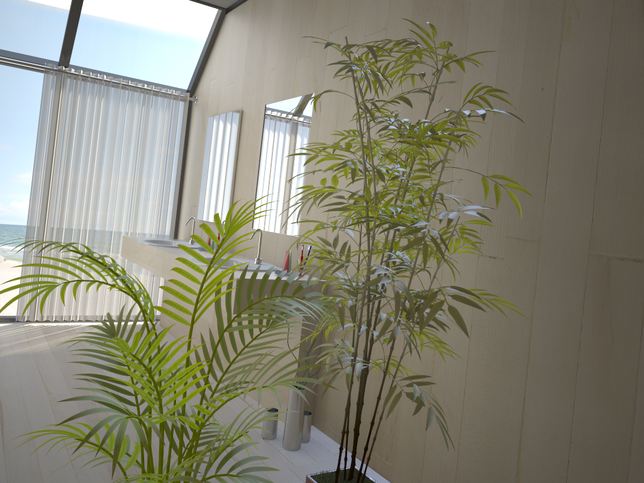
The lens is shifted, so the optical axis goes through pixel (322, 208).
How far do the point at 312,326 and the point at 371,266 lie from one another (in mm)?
1316

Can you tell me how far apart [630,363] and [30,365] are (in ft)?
10.9

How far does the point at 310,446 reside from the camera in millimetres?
2707

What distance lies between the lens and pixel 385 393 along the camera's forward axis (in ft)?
8.23

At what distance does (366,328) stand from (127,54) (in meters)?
14.2

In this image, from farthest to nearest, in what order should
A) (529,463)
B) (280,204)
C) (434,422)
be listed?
(280,204) > (434,422) > (529,463)

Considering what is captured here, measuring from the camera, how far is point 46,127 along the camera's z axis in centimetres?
445

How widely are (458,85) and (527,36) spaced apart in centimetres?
35

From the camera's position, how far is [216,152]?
14.7 ft

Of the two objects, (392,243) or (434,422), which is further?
(434,422)

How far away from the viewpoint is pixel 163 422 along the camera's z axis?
4.42ft

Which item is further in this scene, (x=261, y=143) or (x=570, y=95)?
(x=261, y=143)

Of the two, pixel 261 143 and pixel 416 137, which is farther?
pixel 261 143

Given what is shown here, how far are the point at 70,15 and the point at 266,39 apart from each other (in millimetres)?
1617

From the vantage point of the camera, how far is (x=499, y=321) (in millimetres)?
2024

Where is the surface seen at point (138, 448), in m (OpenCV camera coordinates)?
(-0.42, 0.55, 1.27)

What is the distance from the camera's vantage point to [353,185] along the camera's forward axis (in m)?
2.88

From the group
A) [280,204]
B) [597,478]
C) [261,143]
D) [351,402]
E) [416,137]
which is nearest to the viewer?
[416,137]

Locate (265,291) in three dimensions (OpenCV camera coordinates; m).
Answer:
(-0.29, 0.42, 2.79)

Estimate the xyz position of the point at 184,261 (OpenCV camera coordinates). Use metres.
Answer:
(-0.31, 0.12, 1.26)

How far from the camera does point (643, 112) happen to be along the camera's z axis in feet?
5.44

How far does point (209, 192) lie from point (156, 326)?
1.33m

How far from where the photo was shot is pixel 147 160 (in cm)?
493
